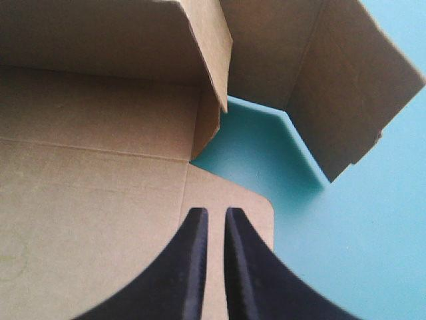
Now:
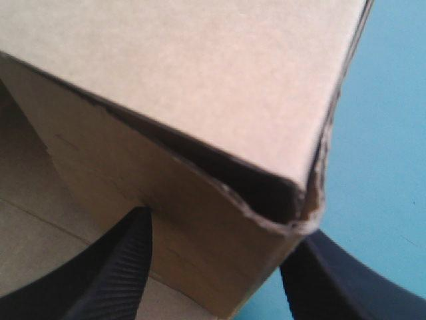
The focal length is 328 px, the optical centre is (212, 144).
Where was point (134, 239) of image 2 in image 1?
on the gripper
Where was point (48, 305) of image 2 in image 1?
on the gripper
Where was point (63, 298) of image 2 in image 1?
on the gripper
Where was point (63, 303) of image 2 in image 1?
on the gripper
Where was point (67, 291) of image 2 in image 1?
on the gripper
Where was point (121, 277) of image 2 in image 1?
on the gripper
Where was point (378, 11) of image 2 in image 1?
out of view
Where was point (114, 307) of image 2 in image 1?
on the gripper
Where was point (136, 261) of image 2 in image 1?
on the gripper
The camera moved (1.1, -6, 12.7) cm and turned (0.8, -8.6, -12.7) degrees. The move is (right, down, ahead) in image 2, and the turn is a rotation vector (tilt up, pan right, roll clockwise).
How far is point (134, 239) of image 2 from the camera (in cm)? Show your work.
Match in image 1: it moves with the camera, so can't triangulate
Depth by eye ~ 9.7 cm
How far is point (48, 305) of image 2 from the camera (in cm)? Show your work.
Match in image 1: it moves with the camera, so can't triangulate
Depth by eye ~ 6.2 cm
